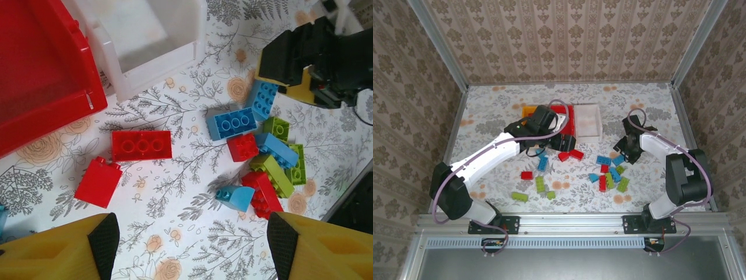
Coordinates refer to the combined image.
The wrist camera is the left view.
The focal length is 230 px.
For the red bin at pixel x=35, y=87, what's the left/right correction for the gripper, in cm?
15.6 cm left
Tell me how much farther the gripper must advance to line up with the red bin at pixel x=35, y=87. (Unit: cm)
15.6 cm
